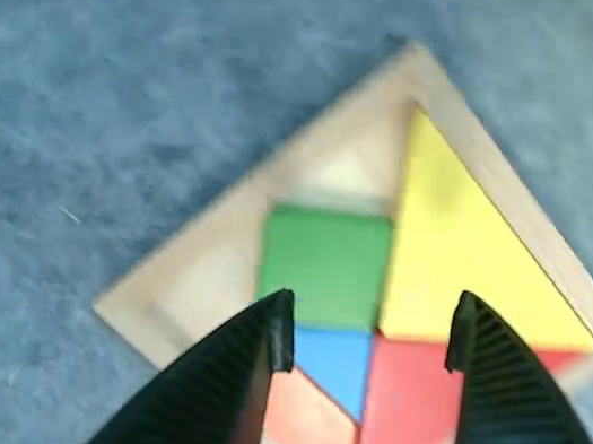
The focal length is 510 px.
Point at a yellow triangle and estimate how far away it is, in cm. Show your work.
Location: (454, 244)
Edge pixels: (380, 325), (510, 227)
Apparent span = sqrt((510 - 380)^2 + (325 - 227)^2) = 163 px
True span ≈ 4.7 cm
Depth = focal length * true span / apparent span = 510 * 4.7 / 163 = 14.7 cm
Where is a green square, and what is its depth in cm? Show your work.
Location: (326, 255)
Edge pixels: (263, 261), (383, 276)
Apparent span = sqrt((383 - 263)^2 + (276 - 261)^2) = 121 px
True span ≈ 3.5 cm
Depth = focal length * true span / apparent span = 510 * 3.5 / 121 = 14.8 cm
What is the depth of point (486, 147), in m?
0.137
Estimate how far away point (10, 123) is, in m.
0.141
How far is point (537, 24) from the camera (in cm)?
13.5
